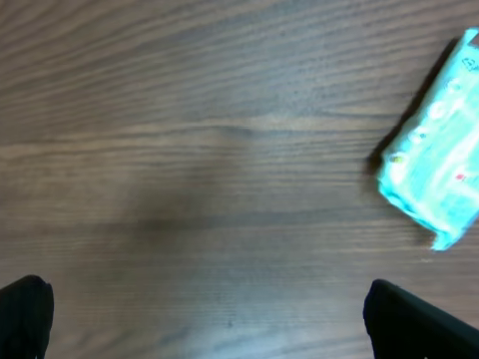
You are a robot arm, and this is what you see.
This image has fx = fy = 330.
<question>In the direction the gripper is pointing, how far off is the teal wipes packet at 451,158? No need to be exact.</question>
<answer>12 cm</answer>
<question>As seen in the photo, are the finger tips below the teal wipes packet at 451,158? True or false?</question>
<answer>true</answer>
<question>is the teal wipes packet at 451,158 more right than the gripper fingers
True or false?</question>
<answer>true</answer>
